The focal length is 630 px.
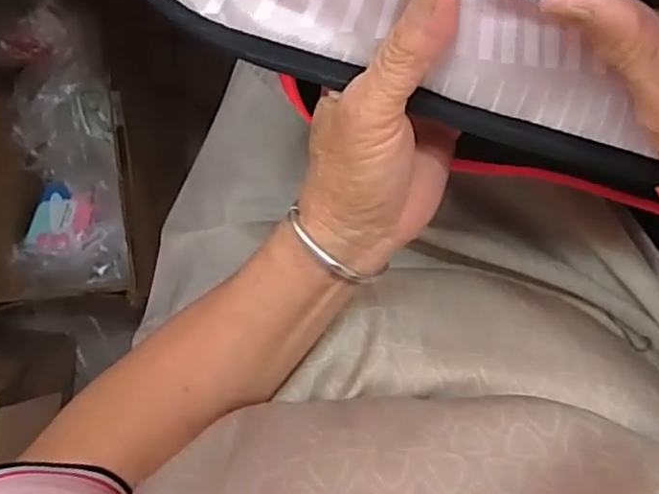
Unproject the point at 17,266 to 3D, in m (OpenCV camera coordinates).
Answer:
(-0.455, 0.024, 0.904)

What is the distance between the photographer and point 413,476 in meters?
0.23

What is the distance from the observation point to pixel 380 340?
327mm

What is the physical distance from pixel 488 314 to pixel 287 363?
114mm

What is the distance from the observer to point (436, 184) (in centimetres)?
29.6

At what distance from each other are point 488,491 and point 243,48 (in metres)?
0.18

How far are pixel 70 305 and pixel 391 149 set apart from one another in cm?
101.5

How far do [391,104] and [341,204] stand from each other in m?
0.05

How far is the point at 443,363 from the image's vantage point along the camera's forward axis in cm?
32.6

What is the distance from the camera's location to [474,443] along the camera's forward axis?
0.24 metres

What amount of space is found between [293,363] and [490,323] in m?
0.11

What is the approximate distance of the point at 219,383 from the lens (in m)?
0.31

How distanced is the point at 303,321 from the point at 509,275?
0.503 ft

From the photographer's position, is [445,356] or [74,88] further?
[74,88]

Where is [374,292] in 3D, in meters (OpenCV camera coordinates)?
(0.023, 0.022, 0.349)

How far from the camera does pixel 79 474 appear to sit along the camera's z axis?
0.980ft

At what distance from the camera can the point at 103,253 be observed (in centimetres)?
91.1

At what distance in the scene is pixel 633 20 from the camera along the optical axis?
20.3 centimetres

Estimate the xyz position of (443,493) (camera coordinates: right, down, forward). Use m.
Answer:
(0.037, 0.079, 0.228)
